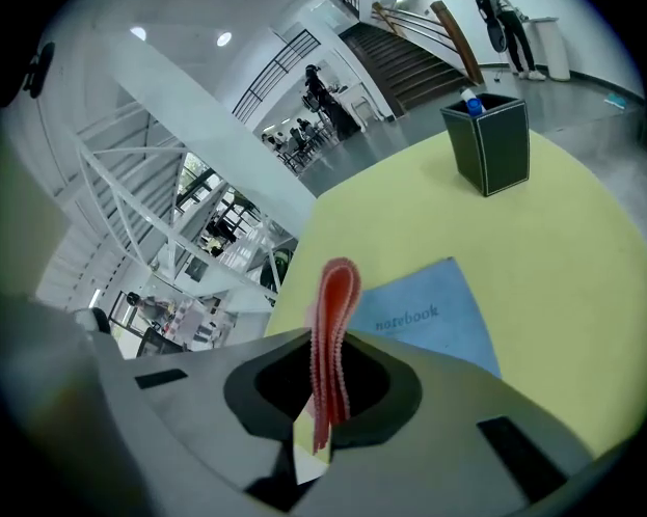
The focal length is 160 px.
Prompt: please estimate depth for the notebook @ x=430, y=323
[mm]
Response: 131 mm.

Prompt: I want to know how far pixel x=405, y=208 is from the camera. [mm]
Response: 246 mm.

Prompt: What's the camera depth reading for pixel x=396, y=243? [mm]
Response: 223 mm.

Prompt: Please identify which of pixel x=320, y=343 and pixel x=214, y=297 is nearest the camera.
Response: Pixel x=320, y=343.

